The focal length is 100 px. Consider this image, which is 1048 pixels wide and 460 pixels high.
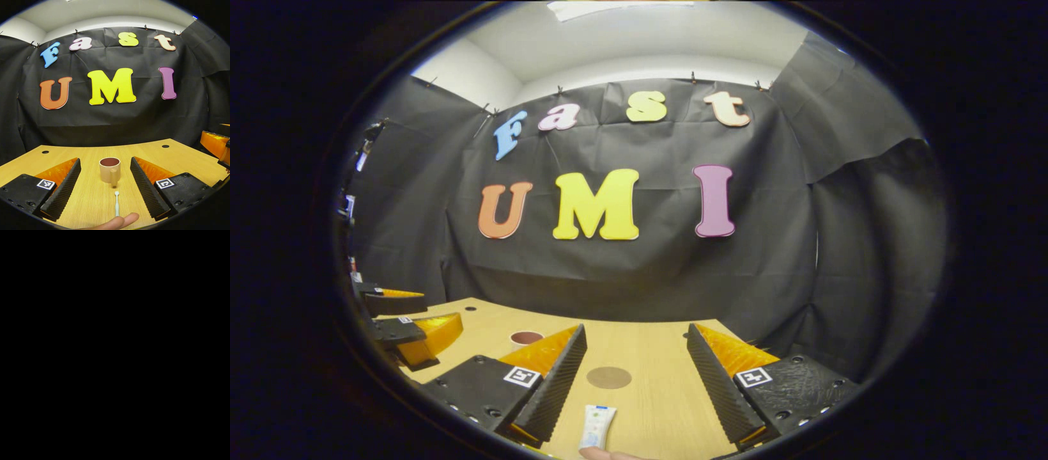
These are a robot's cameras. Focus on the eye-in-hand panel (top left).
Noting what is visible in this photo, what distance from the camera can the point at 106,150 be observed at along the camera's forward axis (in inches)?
24.52

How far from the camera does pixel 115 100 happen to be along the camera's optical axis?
717 mm

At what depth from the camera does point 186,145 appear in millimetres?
669

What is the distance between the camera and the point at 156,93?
0.72m

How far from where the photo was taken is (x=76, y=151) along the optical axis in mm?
597

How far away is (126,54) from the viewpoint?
0.72m

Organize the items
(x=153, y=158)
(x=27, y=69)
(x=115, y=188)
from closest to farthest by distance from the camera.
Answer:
(x=115, y=188)
(x=153, y=158)
(x=27, y=69)

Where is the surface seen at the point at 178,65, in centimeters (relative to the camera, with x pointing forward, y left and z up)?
(73.0, -61.8, 53.4)

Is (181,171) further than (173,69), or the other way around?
(173,69)

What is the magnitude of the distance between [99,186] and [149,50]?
1.12 metres

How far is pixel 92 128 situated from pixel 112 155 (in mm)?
264

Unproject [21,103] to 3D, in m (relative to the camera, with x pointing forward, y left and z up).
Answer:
(0.622, 0.834, 0.125)

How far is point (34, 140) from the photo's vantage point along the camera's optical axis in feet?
2.16

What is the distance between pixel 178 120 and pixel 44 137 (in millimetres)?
1105

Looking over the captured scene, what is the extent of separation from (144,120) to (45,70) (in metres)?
0.96

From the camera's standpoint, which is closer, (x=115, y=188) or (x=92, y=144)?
(x=115, y=188)

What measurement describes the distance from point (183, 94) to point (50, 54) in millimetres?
1270

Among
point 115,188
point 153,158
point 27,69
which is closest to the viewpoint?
point 115,188

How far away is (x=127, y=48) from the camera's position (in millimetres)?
719

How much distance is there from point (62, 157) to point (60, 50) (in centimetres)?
101.4

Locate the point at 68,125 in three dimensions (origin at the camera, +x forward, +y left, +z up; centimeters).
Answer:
(68.9, 34.2, -8.9)

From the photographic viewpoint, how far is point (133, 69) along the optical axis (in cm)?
72.3

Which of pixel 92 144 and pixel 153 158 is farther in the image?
pixel 92 144
